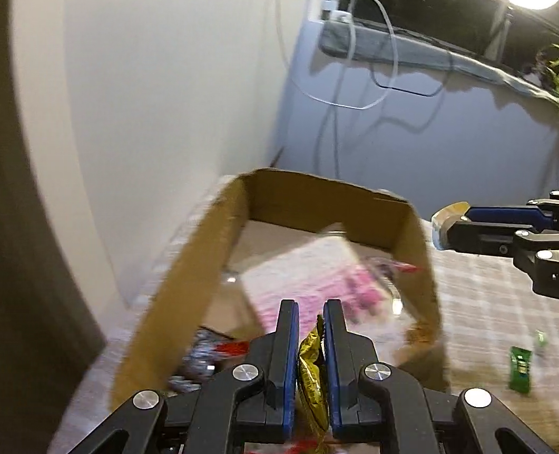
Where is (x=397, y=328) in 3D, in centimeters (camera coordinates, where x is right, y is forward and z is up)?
(6.3, 16.1, -5.6)

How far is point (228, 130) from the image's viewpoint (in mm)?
413

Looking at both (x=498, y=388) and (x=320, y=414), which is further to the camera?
(x=498, y=388)

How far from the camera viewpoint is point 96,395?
0.18m

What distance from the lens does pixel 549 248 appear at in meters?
0.11

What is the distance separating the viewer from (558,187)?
2.087 feet

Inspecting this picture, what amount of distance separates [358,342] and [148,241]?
23.5 cm

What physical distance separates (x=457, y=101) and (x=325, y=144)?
34.3 cm

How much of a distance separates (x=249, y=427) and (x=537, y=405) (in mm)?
277

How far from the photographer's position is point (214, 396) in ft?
0.23

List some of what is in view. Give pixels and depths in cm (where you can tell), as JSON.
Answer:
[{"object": "small gold snack packet", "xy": [312, 376], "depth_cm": 10.5}, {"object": "charger", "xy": [341, 16]}, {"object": "open cardboard box", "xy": [414, 245], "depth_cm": 26.3}]

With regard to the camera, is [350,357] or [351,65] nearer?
[350,357]

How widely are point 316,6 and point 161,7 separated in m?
0.61

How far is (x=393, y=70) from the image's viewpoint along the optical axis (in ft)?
2.05

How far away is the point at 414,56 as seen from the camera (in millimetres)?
593

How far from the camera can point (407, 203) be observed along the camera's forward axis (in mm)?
290

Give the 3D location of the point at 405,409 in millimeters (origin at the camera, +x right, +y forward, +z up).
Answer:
(28, 61, -42)

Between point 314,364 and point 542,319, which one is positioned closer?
point 314,364
